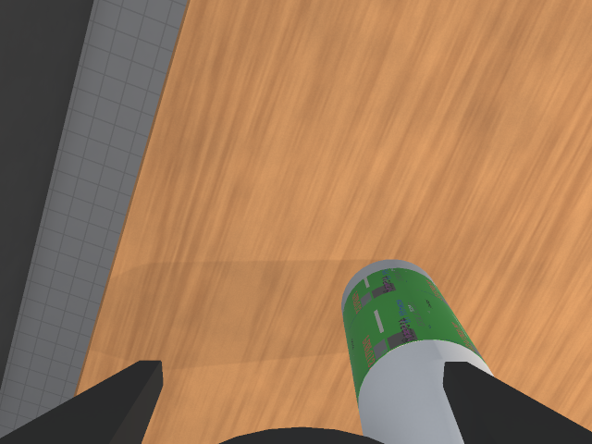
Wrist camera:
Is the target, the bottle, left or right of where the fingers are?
Right.
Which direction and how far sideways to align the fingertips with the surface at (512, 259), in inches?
5 inches to the right.
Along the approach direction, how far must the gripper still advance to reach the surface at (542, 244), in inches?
7 inches.
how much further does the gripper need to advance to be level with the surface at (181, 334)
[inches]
7 inches.
